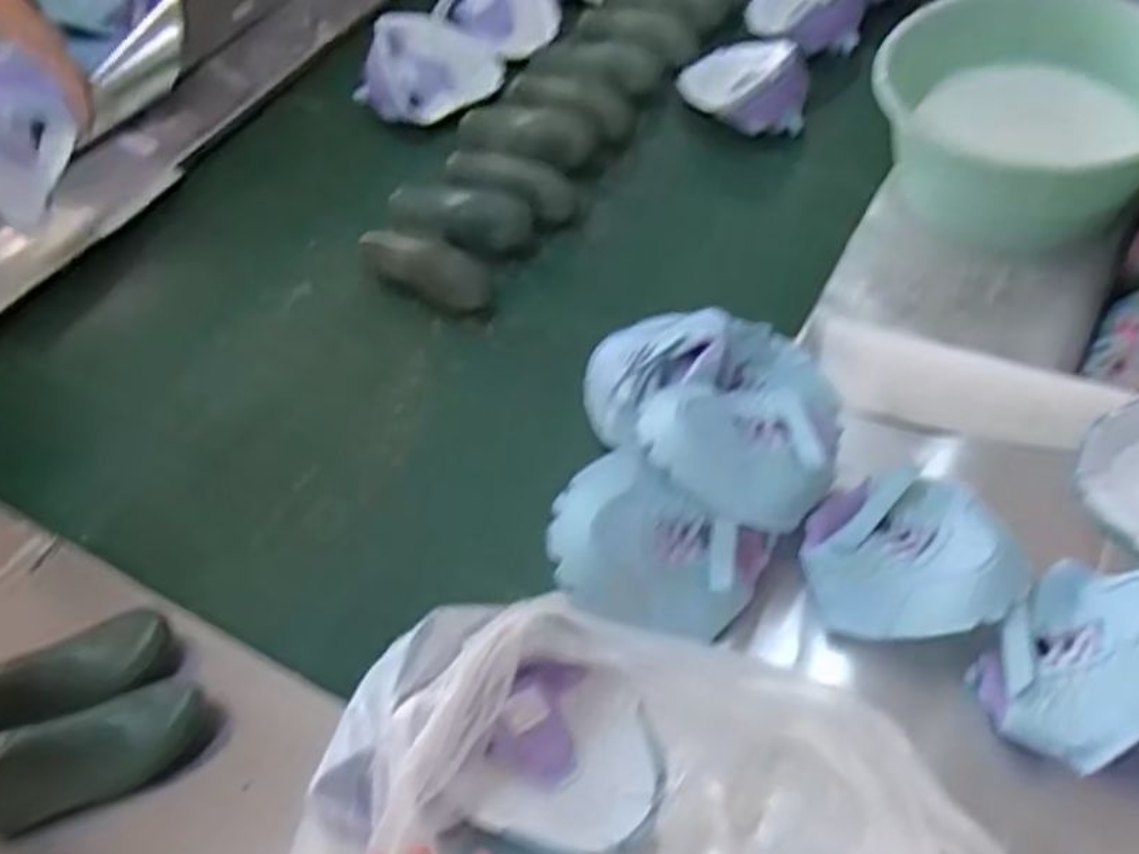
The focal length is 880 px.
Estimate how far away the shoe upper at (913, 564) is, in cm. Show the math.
Edge pixels: (799, 552), (1023, 553)
True size ≈ 17.1 cm
Size in the image = √((1023 − 799)² + (553 − 552)²) = 224 px
Distance = focal length × true size ÷ size in the image = 880 × 17.1 ÷ 224 = 67.2 cm
